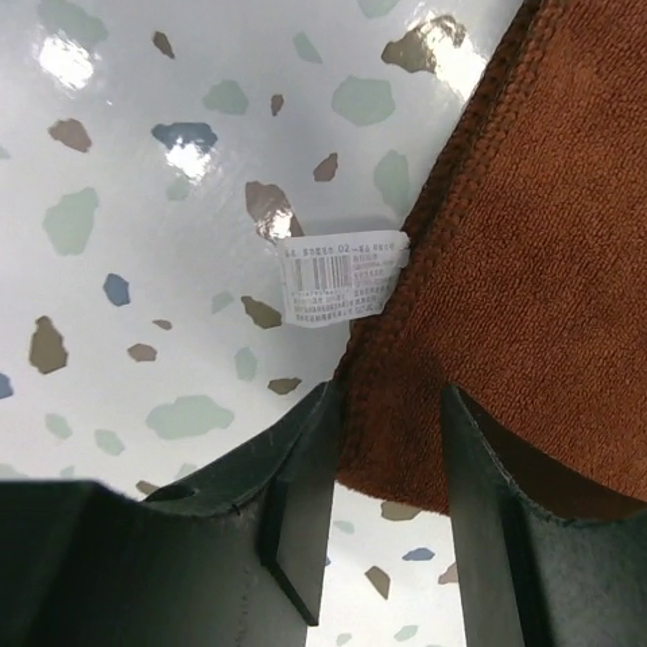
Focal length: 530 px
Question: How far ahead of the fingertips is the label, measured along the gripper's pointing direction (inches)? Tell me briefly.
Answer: Around 0.8 in forward.

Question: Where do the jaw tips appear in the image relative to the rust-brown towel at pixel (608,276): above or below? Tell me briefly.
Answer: In the image, the jaw tips are below the rust-brown towel at pixel (608,276).

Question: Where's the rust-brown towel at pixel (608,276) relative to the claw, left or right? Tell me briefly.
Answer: Hmm, right.

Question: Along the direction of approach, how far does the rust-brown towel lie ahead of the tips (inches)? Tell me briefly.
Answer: About 0.8 in along the axis.

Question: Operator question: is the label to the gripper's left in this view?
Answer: yes

